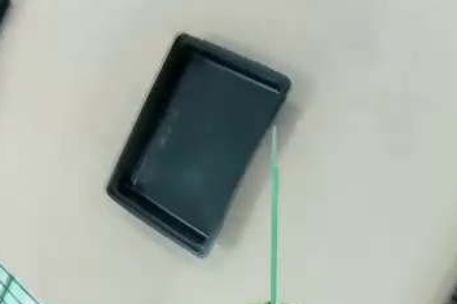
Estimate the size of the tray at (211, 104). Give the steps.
Physical size ≈ 19.0 cm
Edges: (152, 225), (237, 55)
Apparent size = √((237 − 152)² + (225 − 55)²) = 190 px
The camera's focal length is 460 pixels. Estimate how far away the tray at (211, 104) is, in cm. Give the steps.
Depth = focal length × physical size / apparent size = 460 × 19.0 / 190 = 46.0 cm
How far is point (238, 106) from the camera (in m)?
0.458
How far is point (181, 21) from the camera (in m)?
0.485
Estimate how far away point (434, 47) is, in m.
0.390
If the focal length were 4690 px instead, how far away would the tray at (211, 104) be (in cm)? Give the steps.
Depth = focal length × physical size / apparent size = 4690 × 19.0 / 190 = 469.0 cm
